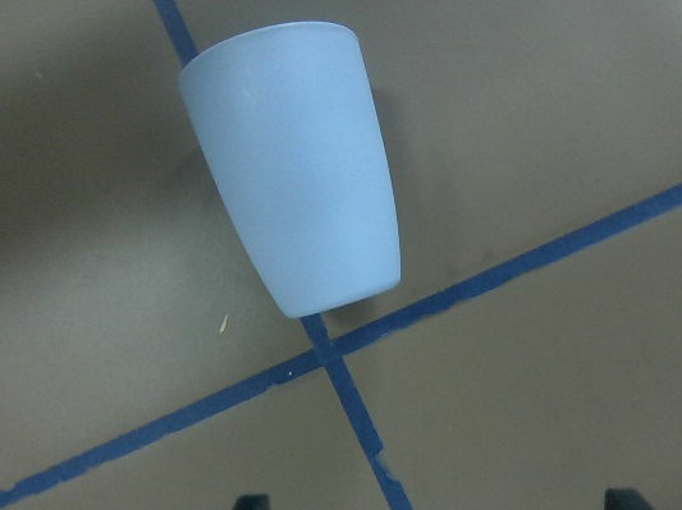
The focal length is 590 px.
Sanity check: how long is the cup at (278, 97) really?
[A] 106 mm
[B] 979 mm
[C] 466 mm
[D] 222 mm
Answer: A
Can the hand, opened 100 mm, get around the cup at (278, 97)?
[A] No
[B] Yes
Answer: B
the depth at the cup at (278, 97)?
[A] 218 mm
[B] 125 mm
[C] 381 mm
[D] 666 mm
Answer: A
